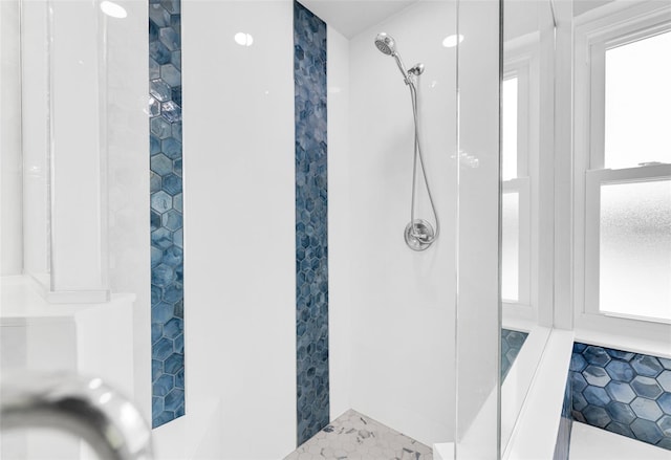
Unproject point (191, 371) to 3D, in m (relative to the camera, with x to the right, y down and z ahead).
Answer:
(-0.49, 0.49, 1.10)

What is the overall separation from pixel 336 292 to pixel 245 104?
1.04 metres

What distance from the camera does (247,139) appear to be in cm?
131

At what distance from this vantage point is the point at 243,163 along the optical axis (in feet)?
4.23

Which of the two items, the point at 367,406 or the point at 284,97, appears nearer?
the point at 284,97

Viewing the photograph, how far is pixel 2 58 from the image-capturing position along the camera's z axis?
720mm

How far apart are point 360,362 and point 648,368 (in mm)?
1227

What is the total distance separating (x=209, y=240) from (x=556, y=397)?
1136mm

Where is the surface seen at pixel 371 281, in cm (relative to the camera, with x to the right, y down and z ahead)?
(20, 28, 175)

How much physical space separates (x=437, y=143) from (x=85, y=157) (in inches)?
51.8

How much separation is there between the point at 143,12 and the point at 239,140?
48 cm

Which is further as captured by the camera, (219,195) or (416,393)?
(416,393)

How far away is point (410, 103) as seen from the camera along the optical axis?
1.58m

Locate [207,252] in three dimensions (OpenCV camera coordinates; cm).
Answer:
(-47, 8, 116)

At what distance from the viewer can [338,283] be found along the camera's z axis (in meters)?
1.77

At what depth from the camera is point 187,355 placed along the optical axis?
3.58 ft

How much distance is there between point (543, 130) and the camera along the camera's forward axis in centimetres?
111

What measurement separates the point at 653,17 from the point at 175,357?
88.6 inches

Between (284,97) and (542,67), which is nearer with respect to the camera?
(542,67)

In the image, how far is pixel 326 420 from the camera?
5.45 ft

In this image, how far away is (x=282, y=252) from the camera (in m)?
1.44
